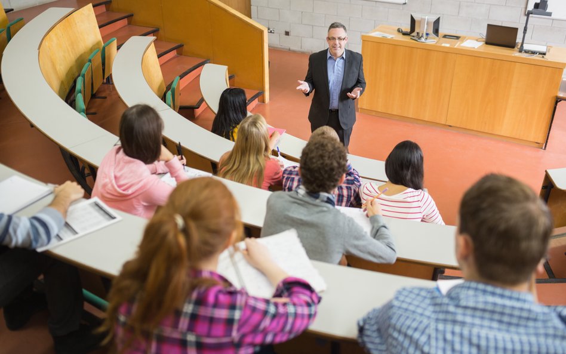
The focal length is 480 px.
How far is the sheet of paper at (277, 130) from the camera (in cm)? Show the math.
Edge pixels: (267, 128), (285, 131)
Actual span: about 14.9 cm
Span in the image = sqrt((285 - 267)^2 + (131 - 128)^2) = 18 px
Depth = focal length * actual span / span in the image = 480 * 14.9 / 18 = 397.3 cm
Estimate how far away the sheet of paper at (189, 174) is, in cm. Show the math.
Edge pixels: (160, 176), (212, 174)
Actual span: about 30.6 cm
Span in the image = sqrt((212 - 160)^2 + (176 - 174)^2) = 52 px
Depth = focal length * actual span / span in the image = 480 * 30.6 / 52 = 282.5 cm
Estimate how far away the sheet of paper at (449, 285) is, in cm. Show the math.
Edge pixels: (441, 294), (463, 279)
Actual span: about 8.5 cm
Span in the image = sqrt((463 - 441)^2 + (294 - 279)^2) = 27 px
Depth = focal length * actual span / span in the image = 480 * 8.5 / 27 = 151.1 cm
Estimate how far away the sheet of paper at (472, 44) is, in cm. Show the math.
Edge pixels: (460, 45), (483, 42)
Actual span: about 28.6 cm
Span in the image = sqrt((483 - 460)^2 + (45 - 42)^2) = 23 px
Depth = focal length * actual span / span in the image = 480 * 28.6 / 23 = 596.9 cm
